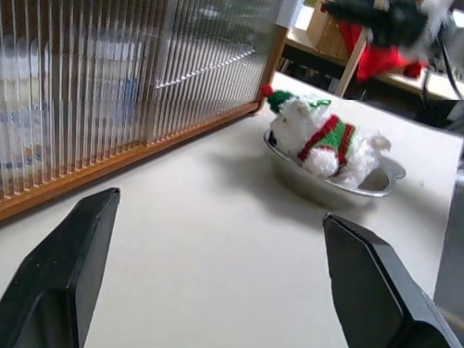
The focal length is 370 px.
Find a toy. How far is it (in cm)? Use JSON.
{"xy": [327, 146], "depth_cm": 35.1}
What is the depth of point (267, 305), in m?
0.250
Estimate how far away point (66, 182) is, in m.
0.282
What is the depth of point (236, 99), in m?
0.468
